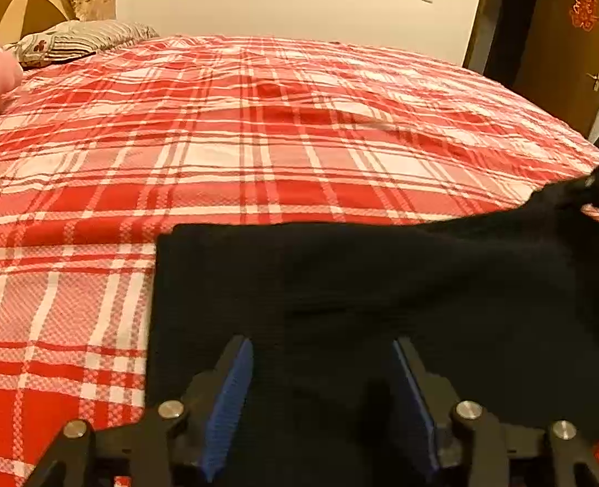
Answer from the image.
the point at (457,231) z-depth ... 19.4 centimetres
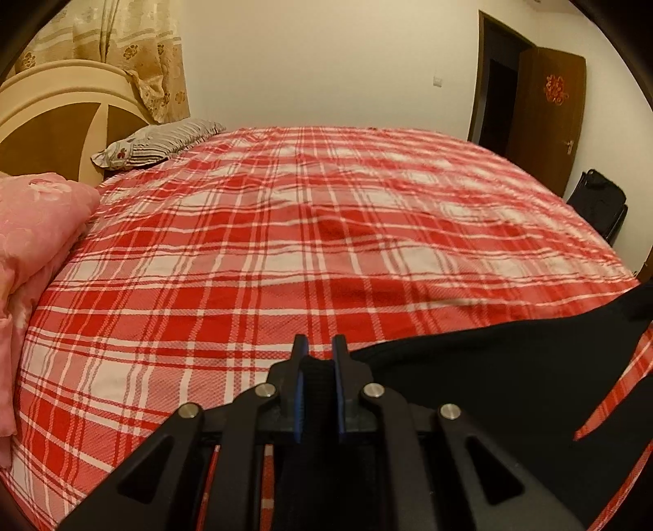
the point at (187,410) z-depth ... 6.2 centimetres
